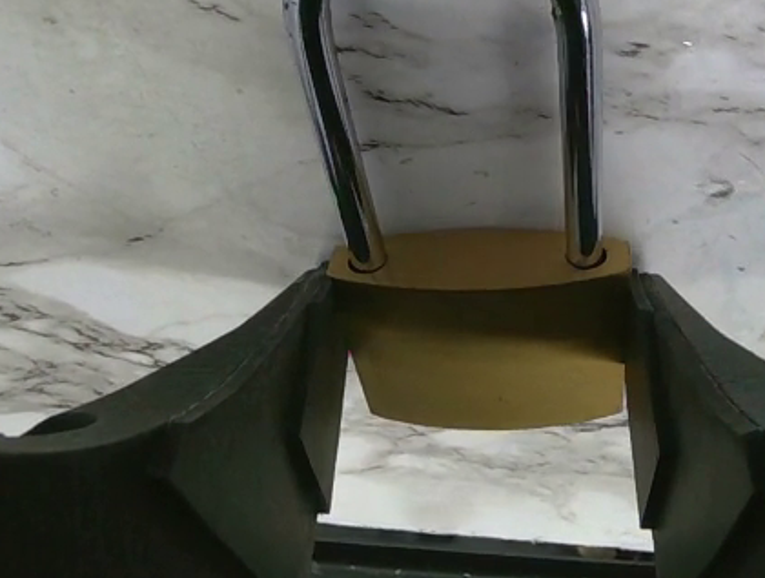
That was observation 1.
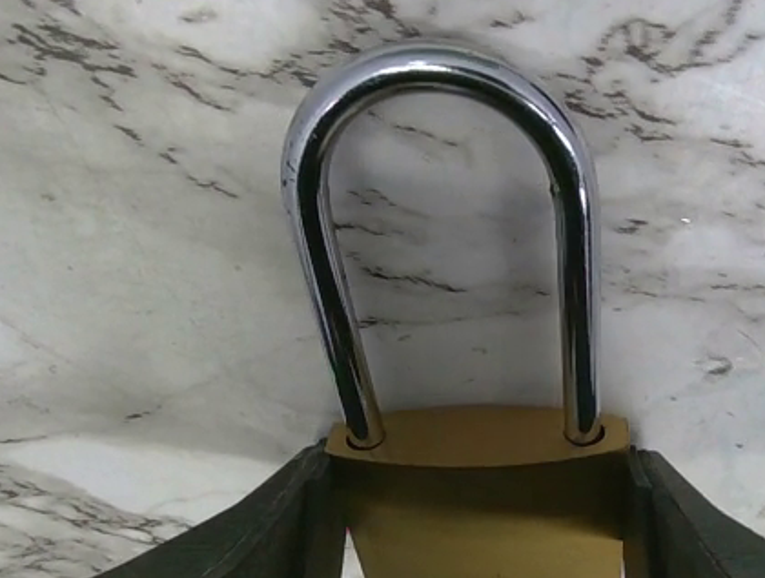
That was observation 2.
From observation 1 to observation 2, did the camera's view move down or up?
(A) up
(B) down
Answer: A
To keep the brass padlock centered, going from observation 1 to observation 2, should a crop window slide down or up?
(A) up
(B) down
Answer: B
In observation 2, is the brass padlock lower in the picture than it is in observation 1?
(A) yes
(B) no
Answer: A
